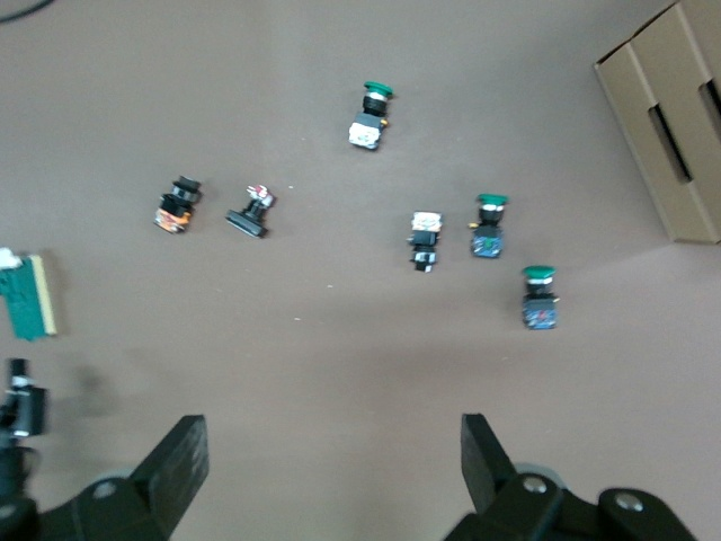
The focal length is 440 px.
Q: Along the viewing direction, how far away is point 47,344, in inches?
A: 26.6
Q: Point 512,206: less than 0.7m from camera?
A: Yes.
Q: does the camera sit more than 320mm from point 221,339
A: Yes.
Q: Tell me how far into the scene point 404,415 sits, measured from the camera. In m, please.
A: 0.611
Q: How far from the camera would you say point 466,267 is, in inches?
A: 22.5
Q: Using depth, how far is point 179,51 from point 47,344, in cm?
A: 48.8
